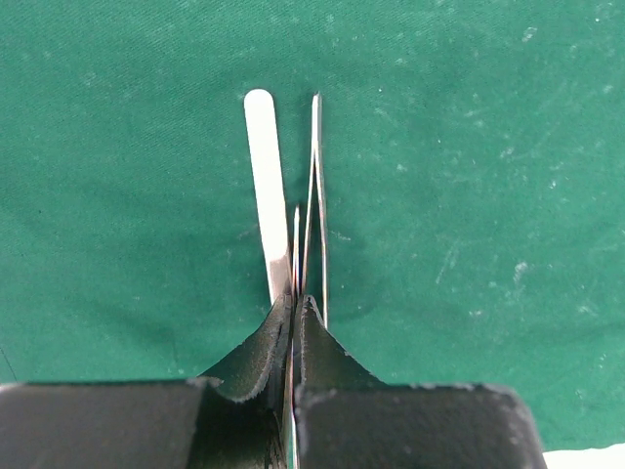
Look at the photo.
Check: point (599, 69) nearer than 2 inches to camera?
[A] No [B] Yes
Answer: A
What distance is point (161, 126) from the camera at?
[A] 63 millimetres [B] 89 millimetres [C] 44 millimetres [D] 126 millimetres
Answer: D
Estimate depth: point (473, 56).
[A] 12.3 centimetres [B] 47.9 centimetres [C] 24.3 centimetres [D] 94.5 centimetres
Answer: A
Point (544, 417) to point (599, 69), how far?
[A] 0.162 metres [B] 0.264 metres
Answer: A
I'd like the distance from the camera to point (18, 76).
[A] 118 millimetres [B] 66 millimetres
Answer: A
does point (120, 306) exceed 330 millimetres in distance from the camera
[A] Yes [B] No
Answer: B
